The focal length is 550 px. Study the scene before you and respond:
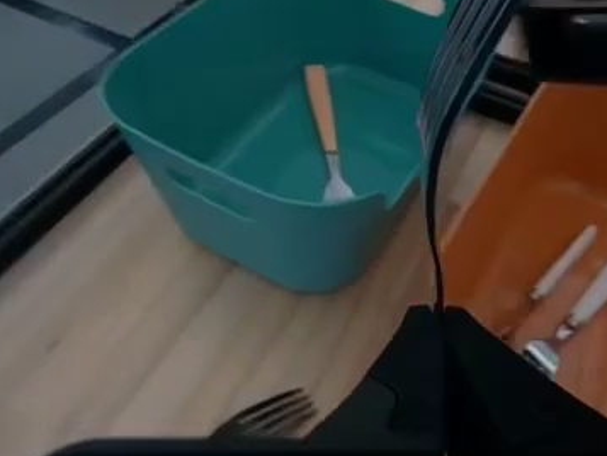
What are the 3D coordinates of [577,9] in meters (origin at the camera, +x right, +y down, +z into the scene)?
(0.069, -0.056, 0.131)

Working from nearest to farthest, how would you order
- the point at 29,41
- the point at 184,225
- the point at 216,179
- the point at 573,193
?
the point at 216,179, the point at 184,225, the point at 573,193, the point at 29,41

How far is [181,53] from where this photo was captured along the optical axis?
0.393 m

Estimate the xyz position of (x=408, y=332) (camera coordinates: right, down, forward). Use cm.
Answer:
(1.8, 1.7, 8.9)

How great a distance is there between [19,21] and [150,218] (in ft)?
6.465

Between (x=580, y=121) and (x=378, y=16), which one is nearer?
(x=580, y=121)

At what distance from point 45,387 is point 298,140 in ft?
0.847

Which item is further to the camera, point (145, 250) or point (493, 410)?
point (145, 250)

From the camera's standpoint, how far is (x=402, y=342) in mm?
85

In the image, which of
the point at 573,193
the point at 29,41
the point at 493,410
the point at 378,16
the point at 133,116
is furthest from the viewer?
the point at 29,41

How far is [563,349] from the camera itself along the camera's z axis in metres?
0.350

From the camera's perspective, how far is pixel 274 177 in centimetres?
45.3

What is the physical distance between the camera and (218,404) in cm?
34.2

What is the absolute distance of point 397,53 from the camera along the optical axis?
1.632 ft

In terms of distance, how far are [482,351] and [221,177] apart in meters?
0.231

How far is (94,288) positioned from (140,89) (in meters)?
0.136

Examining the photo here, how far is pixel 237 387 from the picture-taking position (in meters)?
0.348

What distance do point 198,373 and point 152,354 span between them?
0.033 metres

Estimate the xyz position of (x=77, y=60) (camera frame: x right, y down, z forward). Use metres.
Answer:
(-0.719, -0.541, 1.939)

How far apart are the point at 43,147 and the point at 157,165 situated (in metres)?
1.506

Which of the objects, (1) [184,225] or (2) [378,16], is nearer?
(1) [184,225]

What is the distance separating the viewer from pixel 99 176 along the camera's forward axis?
455 millimetres

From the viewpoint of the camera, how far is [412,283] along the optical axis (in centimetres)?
38.9
